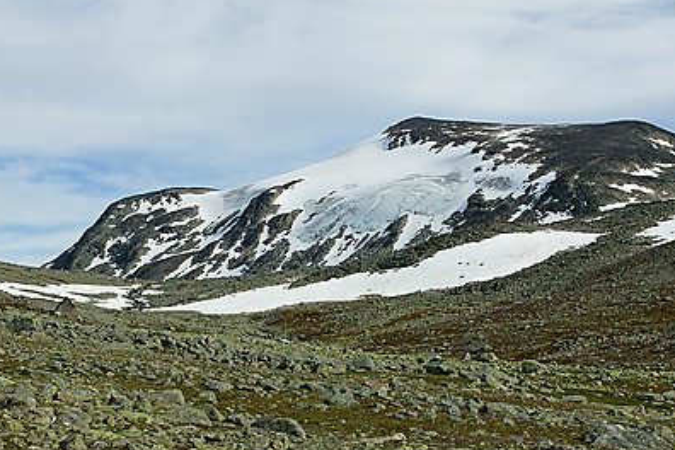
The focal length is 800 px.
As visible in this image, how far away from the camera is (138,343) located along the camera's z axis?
45.4 metres

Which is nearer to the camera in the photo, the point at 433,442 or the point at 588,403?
the point at 433,442

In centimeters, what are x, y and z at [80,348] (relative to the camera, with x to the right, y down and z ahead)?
(-1292, 633, 4042)

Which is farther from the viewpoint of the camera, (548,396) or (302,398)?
(548,396)

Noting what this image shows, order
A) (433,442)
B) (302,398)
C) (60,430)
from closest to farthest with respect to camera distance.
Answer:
(60,430) → (433,442) → (302,398)

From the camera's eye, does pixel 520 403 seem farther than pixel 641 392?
No

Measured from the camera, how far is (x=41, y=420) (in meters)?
23.3

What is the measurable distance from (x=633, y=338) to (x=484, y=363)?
91.9ft

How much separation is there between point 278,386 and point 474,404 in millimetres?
8852

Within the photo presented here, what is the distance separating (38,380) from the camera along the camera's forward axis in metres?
29.9

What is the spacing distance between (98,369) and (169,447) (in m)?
13.4

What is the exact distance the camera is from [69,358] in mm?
35832

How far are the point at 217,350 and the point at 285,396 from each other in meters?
12.1

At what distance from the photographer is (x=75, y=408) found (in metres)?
25.6

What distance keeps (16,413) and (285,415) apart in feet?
32.5

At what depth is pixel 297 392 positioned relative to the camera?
34354 millimetres

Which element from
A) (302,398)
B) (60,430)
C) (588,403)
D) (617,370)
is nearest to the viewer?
(60,430)

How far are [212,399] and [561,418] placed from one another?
49.9 ft

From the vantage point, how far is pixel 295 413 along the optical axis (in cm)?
3042

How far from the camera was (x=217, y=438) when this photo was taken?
23.8 m

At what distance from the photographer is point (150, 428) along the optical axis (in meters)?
24.4

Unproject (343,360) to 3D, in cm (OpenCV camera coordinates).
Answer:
(39, 841, 4860)

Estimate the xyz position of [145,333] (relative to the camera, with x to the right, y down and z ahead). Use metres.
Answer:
(-11.68, 6.73, 48.88)
